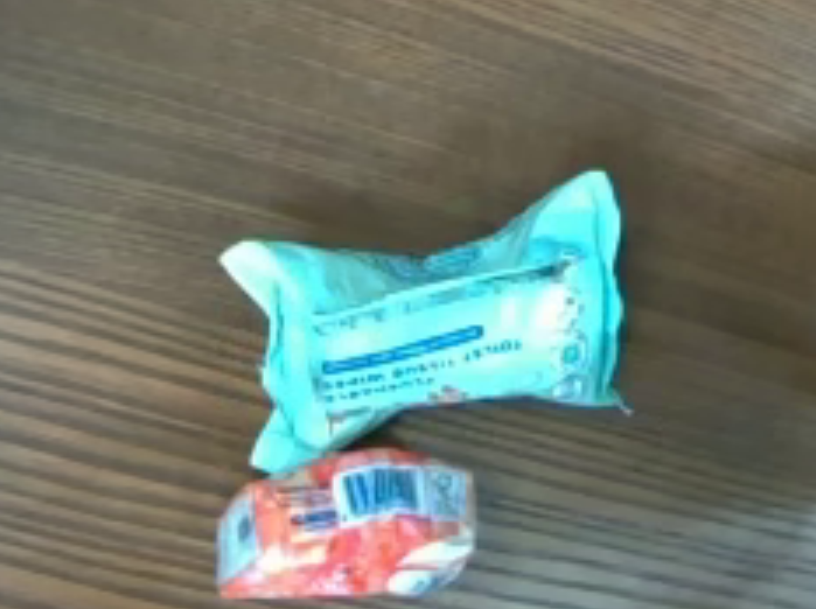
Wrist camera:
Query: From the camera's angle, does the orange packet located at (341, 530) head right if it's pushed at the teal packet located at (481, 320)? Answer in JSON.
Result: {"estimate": "yes"}
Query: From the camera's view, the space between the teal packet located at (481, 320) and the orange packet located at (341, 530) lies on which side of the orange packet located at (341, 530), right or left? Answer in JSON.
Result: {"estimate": "right"}
